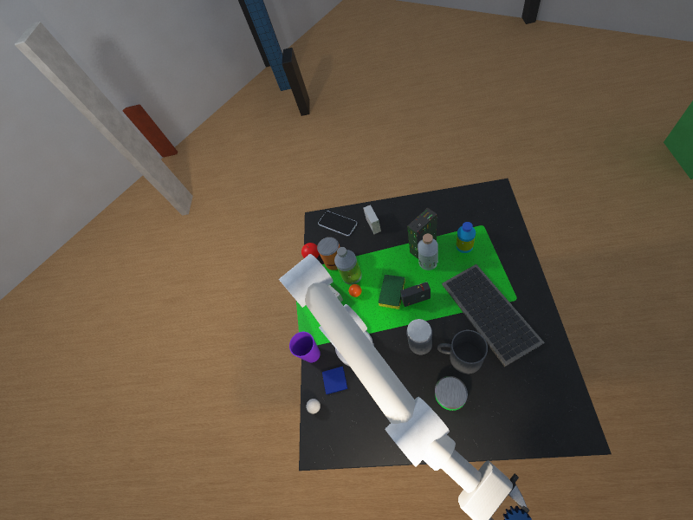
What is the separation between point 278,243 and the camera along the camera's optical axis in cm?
233.3

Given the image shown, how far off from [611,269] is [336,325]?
5.621 ft

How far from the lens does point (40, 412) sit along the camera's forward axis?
2.07 meters

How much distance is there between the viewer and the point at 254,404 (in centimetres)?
183.8

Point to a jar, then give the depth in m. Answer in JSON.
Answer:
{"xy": [419, 336], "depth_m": 0.957}

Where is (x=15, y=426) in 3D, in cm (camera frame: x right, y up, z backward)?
(-191.7, -96.5, -205.8)

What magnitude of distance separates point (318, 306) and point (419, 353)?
0.40 meters

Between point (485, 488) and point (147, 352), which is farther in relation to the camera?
point (147, 352)

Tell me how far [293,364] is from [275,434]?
0.34 metres

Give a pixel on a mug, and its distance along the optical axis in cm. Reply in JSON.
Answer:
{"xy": [466, 351], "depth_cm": 103.0}

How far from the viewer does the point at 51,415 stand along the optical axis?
2046mm

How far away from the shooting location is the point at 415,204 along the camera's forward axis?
4.380 ft

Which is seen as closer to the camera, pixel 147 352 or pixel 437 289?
pixel 437 289

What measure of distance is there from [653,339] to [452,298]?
3.912 feet

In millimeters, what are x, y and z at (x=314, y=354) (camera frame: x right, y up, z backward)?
(-96, -278, -1053)

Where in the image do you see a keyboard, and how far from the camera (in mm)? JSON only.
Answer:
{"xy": [492, 315], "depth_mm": 1054}

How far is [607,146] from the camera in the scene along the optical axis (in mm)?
2187

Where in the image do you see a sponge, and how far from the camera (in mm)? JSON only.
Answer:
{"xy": [391, 291], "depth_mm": 1146}

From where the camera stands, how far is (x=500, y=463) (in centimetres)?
150.0

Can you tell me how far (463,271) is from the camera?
114.4cm

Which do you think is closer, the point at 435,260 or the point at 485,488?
the point at 485,488
